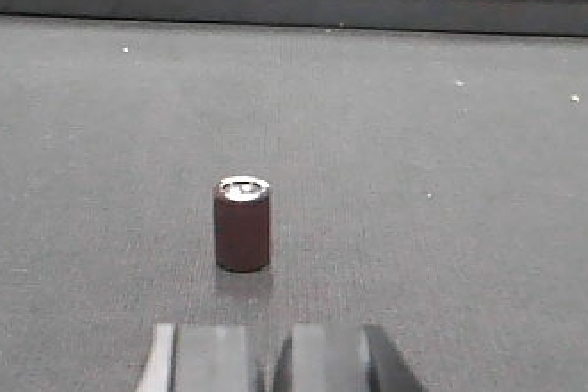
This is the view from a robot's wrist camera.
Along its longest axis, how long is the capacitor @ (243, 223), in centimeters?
5.0 centimeters
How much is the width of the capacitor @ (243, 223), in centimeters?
2.8 centimeters
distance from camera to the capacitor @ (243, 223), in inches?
17.6 inches
